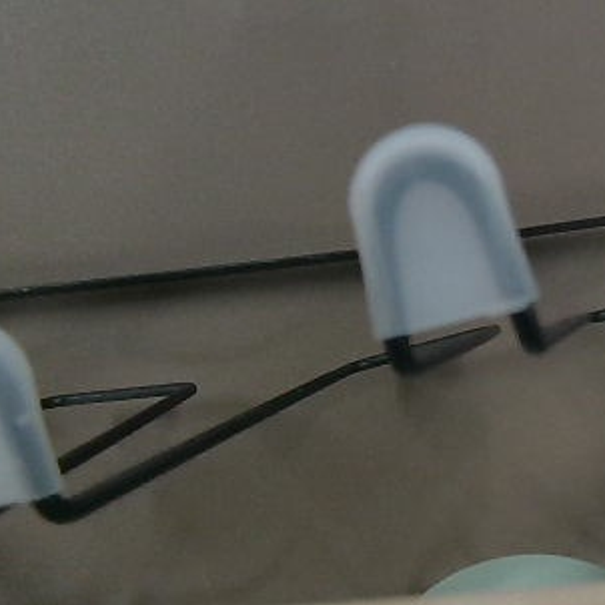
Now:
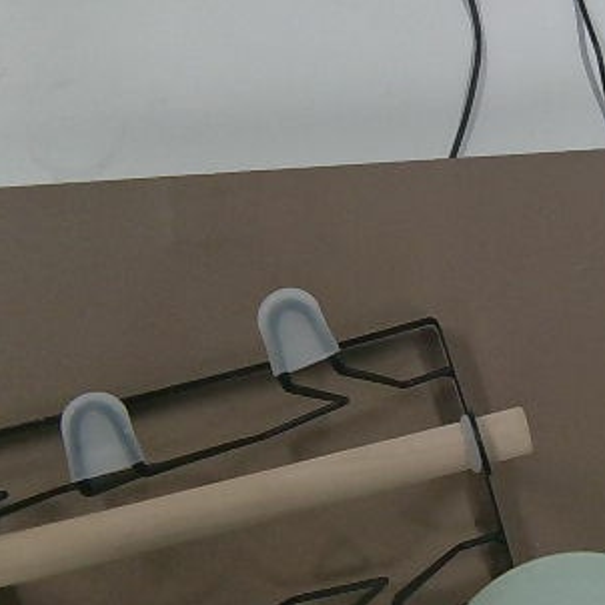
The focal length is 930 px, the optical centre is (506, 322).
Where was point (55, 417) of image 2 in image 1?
[41, 285]
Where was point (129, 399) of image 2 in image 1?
[154, 269]
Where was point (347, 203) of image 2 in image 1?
out of view
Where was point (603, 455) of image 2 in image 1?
out of view
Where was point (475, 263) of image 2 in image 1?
out of view
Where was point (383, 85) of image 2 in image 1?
out of view
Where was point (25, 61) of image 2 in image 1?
out of view
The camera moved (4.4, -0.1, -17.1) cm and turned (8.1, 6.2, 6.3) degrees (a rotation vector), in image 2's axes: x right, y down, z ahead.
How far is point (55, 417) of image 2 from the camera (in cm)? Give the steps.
Match in image 1: (41, 285)
Lens distortion: small
With the camera's turn undone = (41, 285) rotated by (-8.1, -6.2, -6.3) degrees = (-91, 480)
Parallax in x = -91 - 55 = -146 px
Pixels from centre = -91 - 506 = -597 px
Depth = (focal length · move right - pixels from centre · move ahead) / parallax = (930 · 4.4 - (-597) · (-17.1)) / (-146) = (4092 - 10208.7) / (-146) = -6116.7 / (-146) = 41.9 cm
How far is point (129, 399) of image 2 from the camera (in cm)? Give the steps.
Match in image 1: (154, 269)
Lens distortion: small
With the camera's turn undone = (154, 269) rotated by (-8.1, -6.2, -6.3) degrees = (35, 448)
Parallax in x = 35 - 129 = -94 px
Pixels from centre = 35 - 506 = -471 px
Depth = (focal length · move right - pixels from centre · move ahead) / parallax = (930 · 4.4 - (-471) · (-17.1)) / (-94) = (4092 - 8054.1) / (-94) = -3962.1 / (-94) = 42.1 cm
